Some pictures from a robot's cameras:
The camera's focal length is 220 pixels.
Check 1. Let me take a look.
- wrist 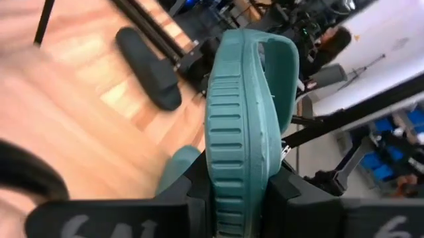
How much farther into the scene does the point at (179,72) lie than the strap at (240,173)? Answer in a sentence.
My estimate is 59.1 centimeters.
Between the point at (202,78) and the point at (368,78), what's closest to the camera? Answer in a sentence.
The point at (202,78) is closer to the camera.
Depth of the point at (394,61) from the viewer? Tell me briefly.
383.4 centimeters, roughly.
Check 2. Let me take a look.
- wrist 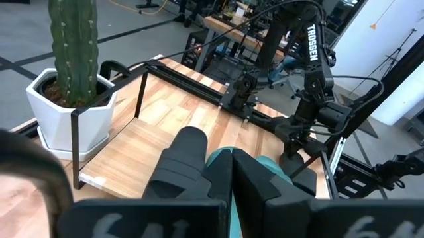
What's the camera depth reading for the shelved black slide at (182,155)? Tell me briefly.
Looks like 41.7 centimeters.
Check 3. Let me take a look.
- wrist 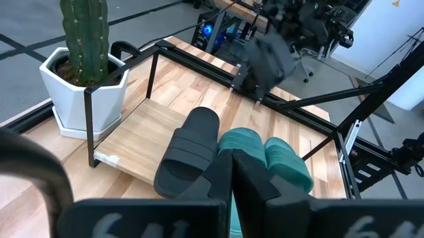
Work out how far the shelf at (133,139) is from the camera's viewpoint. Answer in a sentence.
I'd say 43.1 centimeters.
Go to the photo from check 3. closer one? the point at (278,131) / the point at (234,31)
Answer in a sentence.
The point at (278,131) is closer to the camera.
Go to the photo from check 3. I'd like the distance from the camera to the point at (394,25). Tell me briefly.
Around 424.5 centimeters.
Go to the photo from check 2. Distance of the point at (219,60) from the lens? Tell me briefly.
323.9 centimeters or so.
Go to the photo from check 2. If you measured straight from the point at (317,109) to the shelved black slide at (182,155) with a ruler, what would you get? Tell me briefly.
approx 39.8 centimeters
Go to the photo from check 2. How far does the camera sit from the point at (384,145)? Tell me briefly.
363.3 centimeters, roughly.
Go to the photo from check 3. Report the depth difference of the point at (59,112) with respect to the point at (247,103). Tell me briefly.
Something like -35.6 centimeters.
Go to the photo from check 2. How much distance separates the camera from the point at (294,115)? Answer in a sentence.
The depth is 63.9 centimeters.
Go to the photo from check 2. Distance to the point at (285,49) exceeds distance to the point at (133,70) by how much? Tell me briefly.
Roughly 131.3 centimeters.
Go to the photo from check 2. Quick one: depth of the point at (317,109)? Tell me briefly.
Around 58.8 centimeters.
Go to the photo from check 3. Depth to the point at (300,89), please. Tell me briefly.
Approximately 327.6 centimeters.
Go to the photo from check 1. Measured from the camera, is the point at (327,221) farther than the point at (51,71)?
Nope
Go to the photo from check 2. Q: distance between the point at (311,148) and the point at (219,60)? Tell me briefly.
Just about 280.6 centimeters.
